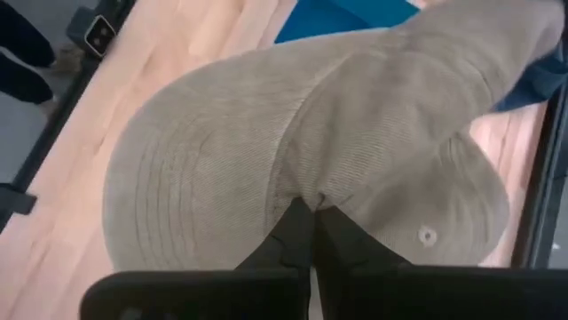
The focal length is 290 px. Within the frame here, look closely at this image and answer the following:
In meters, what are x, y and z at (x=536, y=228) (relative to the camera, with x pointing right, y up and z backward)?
(0.434, -0.114, -0.485)

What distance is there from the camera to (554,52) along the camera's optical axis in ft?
1.576

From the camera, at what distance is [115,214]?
13.8 cm

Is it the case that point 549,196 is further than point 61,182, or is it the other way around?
point 549,196

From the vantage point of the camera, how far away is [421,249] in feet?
0.418

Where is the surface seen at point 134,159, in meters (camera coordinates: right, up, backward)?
(-0.073, 0.001, -0.142)

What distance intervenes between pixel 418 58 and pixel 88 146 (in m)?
0.436

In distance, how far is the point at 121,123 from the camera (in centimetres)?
41.6

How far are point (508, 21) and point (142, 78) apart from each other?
0.435 meters

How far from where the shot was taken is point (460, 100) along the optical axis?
123mm

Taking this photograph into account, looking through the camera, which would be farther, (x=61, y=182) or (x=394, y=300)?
(x=61, y=182)

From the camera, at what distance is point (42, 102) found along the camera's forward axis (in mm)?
1157

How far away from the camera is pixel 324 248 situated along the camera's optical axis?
0.260 feet

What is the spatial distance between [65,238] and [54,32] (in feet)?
4.027

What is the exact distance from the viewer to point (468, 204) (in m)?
0.133

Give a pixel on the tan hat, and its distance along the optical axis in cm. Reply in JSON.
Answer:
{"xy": [293, 141], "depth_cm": 12.3}

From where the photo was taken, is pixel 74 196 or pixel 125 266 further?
pixel 74 196

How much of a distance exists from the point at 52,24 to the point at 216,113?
151.3 centimetres
